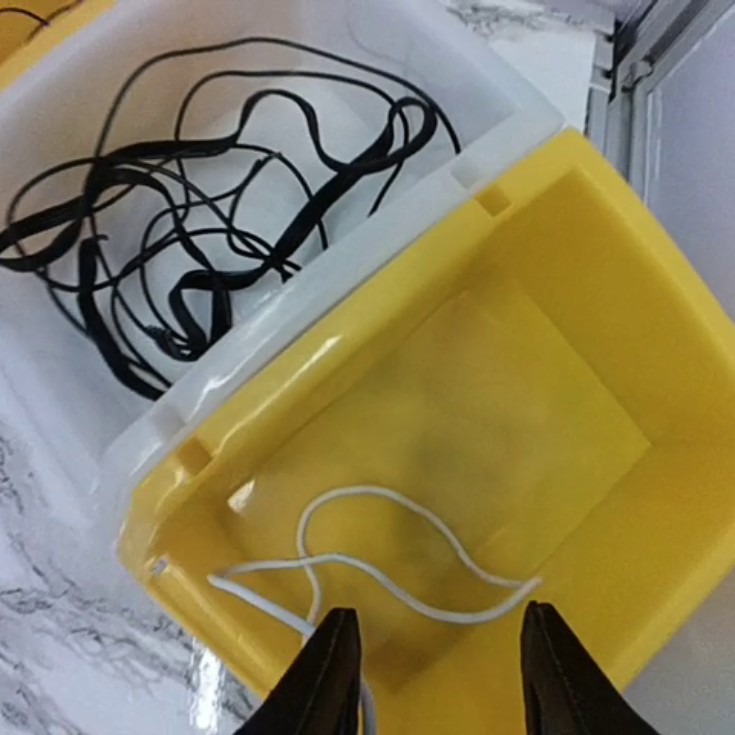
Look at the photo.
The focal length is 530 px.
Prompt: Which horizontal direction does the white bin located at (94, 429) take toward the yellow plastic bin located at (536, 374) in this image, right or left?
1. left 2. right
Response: 2

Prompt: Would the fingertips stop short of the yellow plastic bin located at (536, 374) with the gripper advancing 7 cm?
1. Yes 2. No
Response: 1

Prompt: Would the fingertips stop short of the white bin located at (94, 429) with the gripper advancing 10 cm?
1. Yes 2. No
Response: 2

